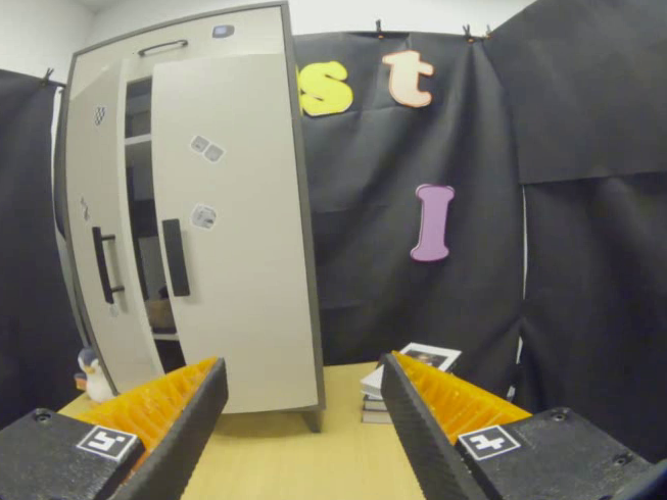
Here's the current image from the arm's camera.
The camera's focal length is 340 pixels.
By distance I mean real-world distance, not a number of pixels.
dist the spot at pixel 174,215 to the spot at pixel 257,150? 18.3 cm
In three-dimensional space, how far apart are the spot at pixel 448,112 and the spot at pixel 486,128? 15.7 cm
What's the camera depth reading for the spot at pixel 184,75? 42.8 cm
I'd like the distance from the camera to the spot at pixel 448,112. 103.9 cm
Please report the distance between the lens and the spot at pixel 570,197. 78.6 cm
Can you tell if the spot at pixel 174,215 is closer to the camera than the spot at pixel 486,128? yep
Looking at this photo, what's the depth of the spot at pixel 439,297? 113.8 cm
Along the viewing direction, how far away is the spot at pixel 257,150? 49.5 cm
